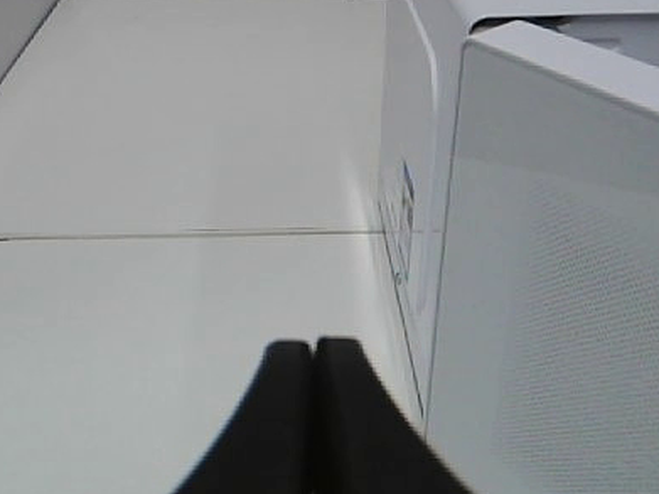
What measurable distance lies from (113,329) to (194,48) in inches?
18.56

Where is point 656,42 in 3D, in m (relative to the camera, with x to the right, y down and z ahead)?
(0.134, -0.084, 0.342)

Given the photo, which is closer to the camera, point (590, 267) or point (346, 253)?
point (590, 267)

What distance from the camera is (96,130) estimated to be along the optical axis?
2.492 feet

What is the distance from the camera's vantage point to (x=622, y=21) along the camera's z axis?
33.5cm

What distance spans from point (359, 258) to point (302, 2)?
541 mm

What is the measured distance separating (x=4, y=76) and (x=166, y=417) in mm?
524

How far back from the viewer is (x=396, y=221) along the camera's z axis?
20.85 inches

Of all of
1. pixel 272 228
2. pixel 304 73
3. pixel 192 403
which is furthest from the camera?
pixel 304 73

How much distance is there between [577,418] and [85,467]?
0.257 metres

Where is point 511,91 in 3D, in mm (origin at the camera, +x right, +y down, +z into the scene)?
(69, -59, 314)

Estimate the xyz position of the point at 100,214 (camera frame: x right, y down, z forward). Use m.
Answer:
(-0.179, -0.025, 0.647)

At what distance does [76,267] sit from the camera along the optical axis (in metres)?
0.593

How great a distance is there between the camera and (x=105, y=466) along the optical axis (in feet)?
1.481

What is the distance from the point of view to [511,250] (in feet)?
1.133

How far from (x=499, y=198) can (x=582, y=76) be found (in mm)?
70

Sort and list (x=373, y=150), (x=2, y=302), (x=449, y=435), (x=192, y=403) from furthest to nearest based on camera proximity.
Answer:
1. (x=373, y=150)
2. (x=2, y=302)
3. (x=192, y=403)
4. (x=449, y=435)

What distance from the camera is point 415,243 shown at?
45.8cm

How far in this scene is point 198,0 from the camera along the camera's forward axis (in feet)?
3.431

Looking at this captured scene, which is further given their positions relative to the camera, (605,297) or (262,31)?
(262,31)

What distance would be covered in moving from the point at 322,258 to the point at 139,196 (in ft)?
0.563

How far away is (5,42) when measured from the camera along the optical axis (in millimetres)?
845

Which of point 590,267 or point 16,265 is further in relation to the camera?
point 16,265
